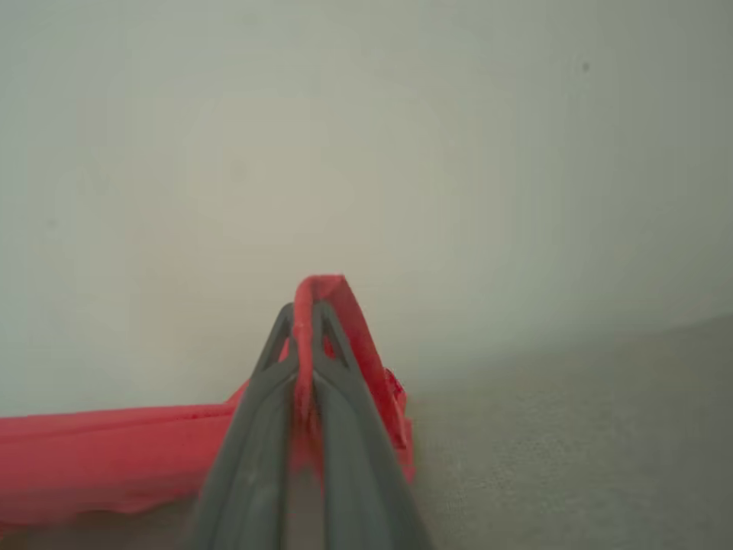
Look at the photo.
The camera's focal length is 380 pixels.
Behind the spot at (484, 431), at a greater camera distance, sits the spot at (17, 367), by 18.6 cm.
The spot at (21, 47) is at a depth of 34.5 cm.
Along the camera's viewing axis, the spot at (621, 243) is 40.7 cm out.
